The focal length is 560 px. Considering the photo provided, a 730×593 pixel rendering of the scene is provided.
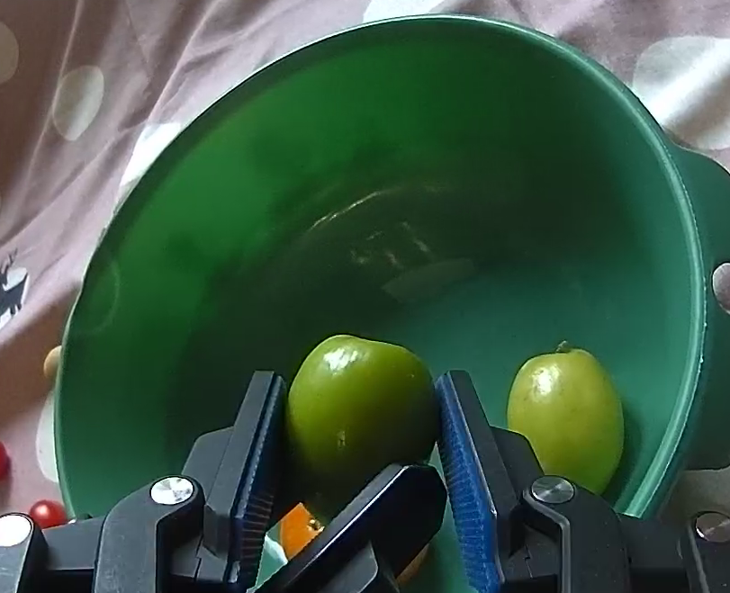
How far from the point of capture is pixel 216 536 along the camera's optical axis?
7.7 cm

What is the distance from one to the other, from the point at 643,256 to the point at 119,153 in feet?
1.234

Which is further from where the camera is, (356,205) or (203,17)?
(203,17)

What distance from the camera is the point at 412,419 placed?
0.107m

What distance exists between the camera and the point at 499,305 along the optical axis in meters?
0.193

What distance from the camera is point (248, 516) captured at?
8.2cm

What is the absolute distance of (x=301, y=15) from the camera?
34.6 centimetres

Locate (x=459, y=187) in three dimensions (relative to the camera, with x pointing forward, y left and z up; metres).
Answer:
(0.210, -0.037, 0.042)

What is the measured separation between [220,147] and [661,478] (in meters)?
0.190

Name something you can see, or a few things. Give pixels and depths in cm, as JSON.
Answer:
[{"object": "green apple", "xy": [361, 406], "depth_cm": 10.4}]

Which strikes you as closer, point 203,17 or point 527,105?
point 527,105

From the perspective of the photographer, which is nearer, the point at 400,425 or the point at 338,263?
the point at 400,425

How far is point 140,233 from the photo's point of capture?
207 millimetres

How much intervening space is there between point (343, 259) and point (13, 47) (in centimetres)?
48.2

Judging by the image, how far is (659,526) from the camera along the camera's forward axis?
0.076 meters

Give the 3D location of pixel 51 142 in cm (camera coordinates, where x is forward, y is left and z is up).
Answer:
(43.7, 28.9, 13.5)

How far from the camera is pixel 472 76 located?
169 mm

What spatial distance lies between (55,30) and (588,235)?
520mm
